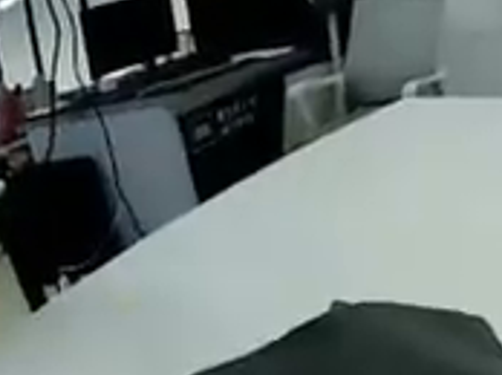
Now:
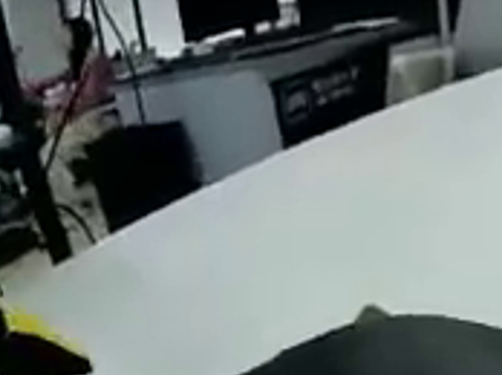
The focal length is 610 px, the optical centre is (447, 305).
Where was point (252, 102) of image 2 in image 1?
[161, 136]
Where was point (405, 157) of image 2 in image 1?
[326, 192]
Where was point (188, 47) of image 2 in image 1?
[95, 83]
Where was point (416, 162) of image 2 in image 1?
[336, 197]
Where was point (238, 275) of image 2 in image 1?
[221, 291]
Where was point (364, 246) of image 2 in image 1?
[311, 265]
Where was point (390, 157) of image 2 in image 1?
[314, 193]
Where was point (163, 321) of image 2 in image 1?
[173, 328]
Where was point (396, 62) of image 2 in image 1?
[292, 90]
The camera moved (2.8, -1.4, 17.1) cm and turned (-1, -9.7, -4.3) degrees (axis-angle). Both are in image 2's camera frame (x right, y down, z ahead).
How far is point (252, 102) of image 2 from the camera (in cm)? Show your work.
In image 1: (161, 136)
Lens distortion: too large to triangulate
Depth ≈ 201.1 cm
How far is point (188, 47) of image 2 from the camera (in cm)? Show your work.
In image 1: (95, 83)
Lens distortion: too large to triangulate
Depth ≈ 242.4 cm
